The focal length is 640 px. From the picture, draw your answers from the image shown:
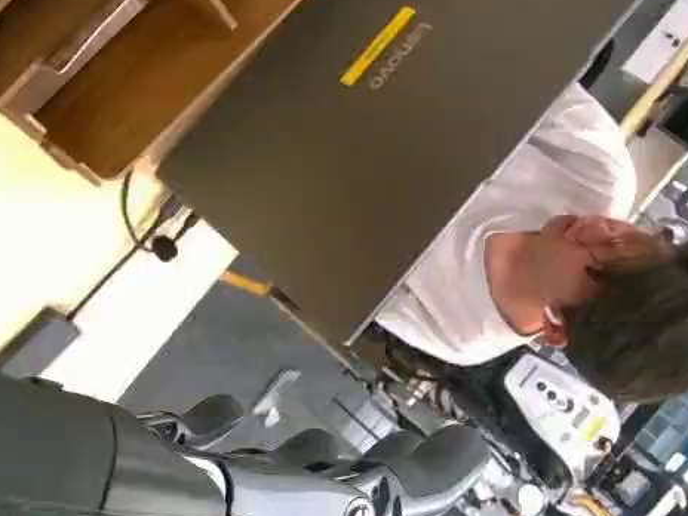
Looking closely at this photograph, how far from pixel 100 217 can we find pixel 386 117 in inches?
9.80

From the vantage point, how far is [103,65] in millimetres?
317

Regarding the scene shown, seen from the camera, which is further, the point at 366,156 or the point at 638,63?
the point at 638,63

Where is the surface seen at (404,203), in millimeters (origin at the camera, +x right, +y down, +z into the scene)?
(36, -33, 397)

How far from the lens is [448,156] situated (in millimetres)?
398

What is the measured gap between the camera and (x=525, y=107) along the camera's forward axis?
0.39 metres

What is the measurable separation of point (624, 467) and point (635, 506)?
0.376 ft

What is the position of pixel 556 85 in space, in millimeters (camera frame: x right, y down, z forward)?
(124, -101, 385)

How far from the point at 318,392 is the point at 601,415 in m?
2.52

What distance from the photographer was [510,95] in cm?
39.6

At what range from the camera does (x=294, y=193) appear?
1.442ft

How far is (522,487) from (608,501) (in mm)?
289

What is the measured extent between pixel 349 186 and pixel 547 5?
168 millimetres

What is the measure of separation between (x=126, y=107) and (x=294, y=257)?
0.15 m

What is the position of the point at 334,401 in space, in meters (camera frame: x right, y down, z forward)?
(-0.070, 0.967, 4.312)

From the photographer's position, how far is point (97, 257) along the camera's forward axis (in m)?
0.55

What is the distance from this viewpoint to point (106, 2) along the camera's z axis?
10.07 inches

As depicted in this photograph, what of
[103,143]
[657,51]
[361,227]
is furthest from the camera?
[657,51]

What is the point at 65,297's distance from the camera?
54.4cm

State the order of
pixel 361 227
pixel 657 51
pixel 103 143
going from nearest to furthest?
1. pixel 103 143
2. pixel 361 227
3. pixel 657 51

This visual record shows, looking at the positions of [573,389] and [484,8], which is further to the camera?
[573,389]

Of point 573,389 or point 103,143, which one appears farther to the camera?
point 573,389

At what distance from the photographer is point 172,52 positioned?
31.1 cm
